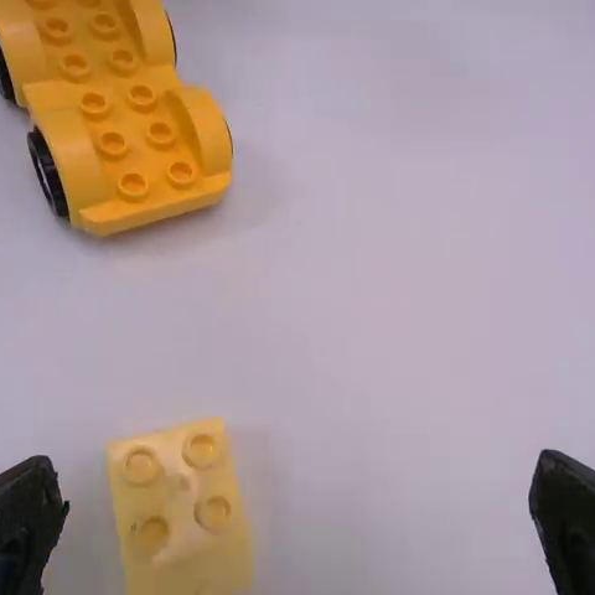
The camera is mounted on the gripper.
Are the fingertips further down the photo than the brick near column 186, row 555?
nope
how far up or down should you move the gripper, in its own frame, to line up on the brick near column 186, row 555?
3.8 cm down
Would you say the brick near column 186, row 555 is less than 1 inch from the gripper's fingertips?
nope
